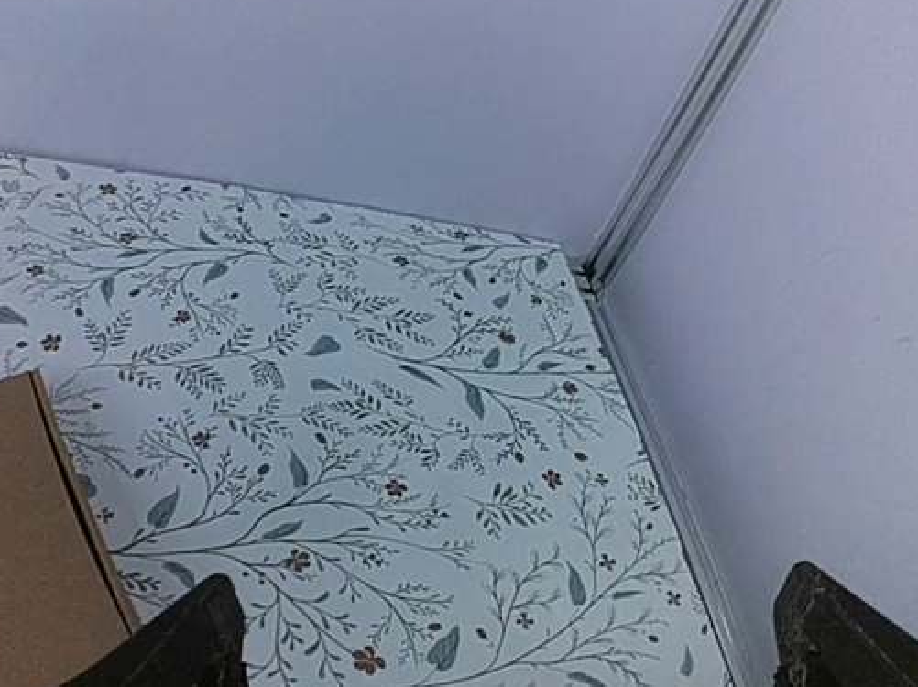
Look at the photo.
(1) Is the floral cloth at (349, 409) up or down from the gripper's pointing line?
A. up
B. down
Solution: B
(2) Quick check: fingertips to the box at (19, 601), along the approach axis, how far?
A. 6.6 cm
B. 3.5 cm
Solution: A
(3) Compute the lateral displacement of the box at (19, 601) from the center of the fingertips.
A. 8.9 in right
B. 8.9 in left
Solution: B
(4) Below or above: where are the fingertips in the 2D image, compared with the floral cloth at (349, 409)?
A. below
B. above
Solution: A
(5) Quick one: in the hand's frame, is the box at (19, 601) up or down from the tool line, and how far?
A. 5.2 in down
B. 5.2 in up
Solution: A
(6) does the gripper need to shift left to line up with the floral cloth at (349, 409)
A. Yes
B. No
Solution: A
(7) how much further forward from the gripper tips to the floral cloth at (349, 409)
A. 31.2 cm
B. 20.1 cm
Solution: A
